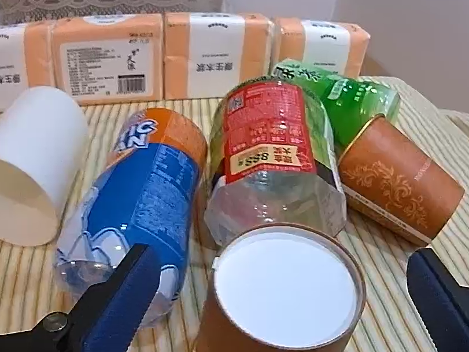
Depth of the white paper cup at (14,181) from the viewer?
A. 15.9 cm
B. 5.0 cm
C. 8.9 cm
A. 15.9 cm
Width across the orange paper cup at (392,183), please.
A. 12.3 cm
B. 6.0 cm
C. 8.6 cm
B. 6.0 cm
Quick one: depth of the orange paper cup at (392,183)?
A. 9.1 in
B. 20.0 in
A. 9.1 in
